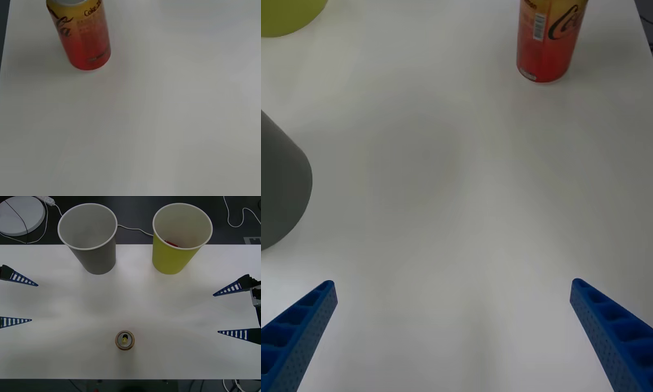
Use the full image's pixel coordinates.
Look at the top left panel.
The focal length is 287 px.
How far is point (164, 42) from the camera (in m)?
0.447
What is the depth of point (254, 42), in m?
0.452
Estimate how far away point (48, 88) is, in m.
0.408
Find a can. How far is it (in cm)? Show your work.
Position in the image: (80, 22)
Edge pixels: (56, 29), (103, 10)
Size in the image = sqrt((103 - 56)^2 + (29 - 10)^2) = 51 px
Physical size: about 6.2 cm
Distance from the camera = focal length * physical size / size in the image = 287 * 6.2 / 51 = 34.9 cm
